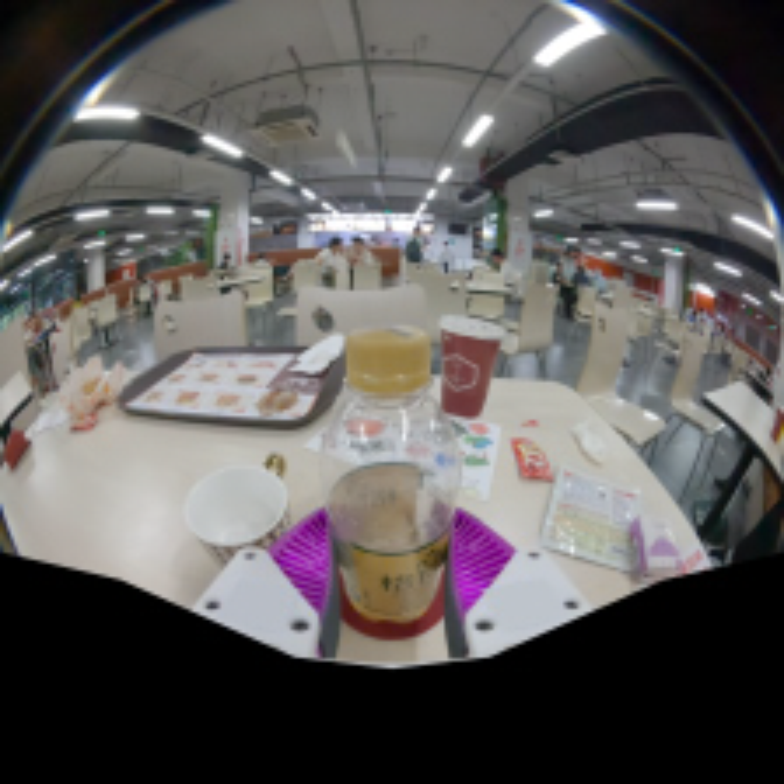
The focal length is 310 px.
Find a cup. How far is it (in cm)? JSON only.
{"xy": [470, 348], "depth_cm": 36.7}
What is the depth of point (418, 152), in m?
4.71
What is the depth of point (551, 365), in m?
3.02
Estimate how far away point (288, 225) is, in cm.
663.1
